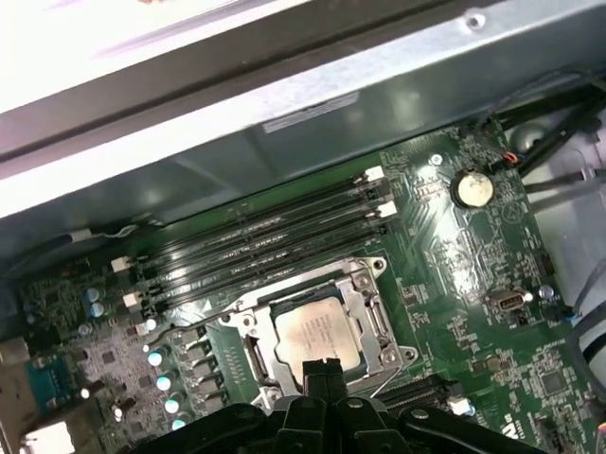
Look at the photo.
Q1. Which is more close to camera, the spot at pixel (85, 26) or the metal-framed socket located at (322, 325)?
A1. metal-framed socket located at (322, 325)

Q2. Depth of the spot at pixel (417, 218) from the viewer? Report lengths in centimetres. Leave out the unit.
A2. 21.9

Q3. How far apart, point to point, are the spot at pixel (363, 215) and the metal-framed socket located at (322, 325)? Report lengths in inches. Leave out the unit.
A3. 2.6

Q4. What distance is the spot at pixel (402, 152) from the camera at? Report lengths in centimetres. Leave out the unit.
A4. 21.9

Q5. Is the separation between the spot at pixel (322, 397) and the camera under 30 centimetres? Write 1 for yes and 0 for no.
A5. 1

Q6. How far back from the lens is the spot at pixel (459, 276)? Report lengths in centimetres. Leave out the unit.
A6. 21.9

